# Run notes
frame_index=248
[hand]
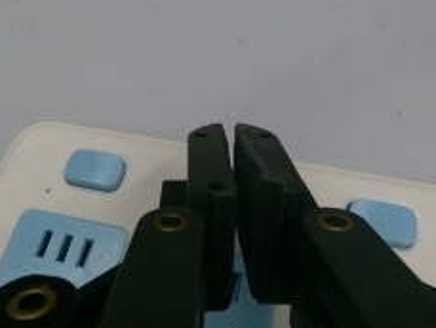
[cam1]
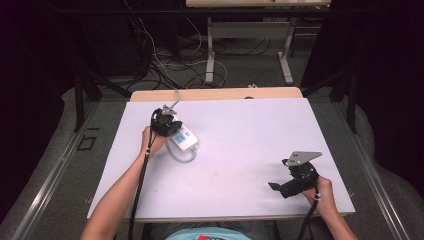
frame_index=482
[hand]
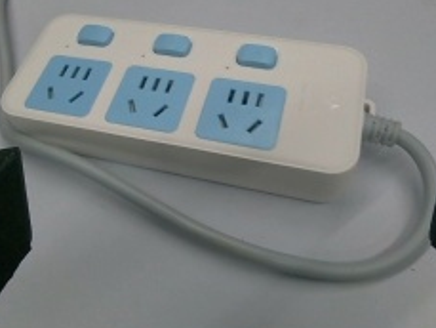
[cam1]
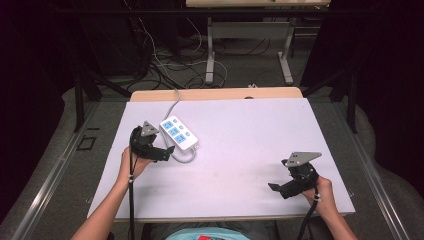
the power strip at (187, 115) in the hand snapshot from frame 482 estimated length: 165 mm.
